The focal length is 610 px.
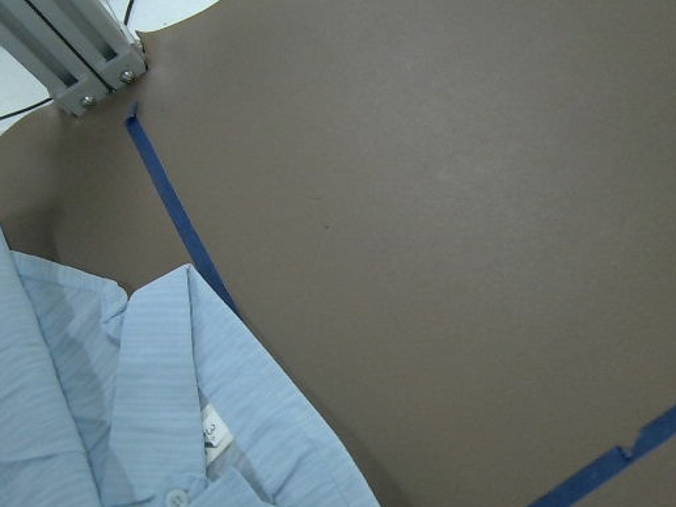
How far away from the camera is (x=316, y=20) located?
0.426 metres

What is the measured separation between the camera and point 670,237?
0.297 metres

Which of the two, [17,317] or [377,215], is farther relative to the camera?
[17,317]

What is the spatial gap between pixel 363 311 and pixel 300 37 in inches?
8.16

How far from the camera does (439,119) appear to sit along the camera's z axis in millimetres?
365

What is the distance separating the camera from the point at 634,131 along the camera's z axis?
327 mm

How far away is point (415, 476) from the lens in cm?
28.4

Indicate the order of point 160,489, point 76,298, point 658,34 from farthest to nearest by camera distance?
1. point 76,298
2. point 658,34
3. point 160,489

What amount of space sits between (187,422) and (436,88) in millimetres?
244

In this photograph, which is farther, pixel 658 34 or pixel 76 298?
pixel 76 298

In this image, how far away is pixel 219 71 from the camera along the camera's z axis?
0.430 meters

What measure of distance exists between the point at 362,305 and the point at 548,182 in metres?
0.122

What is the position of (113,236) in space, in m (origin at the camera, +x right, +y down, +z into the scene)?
(-0.144, -0.011, 0.398)

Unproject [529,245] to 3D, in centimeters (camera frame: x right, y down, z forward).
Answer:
(10.2, -0.4, 31.6)

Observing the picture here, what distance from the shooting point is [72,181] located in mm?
425

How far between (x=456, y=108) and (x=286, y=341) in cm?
17.2

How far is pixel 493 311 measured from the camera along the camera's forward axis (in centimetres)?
30.8

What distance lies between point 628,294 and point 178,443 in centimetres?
24.5

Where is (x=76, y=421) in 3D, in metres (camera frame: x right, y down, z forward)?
(-0.150, 0.096, 0.353)

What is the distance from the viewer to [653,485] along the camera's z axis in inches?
9.91

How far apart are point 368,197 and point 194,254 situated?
4.41 inches

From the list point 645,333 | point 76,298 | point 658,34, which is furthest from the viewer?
point 76,298
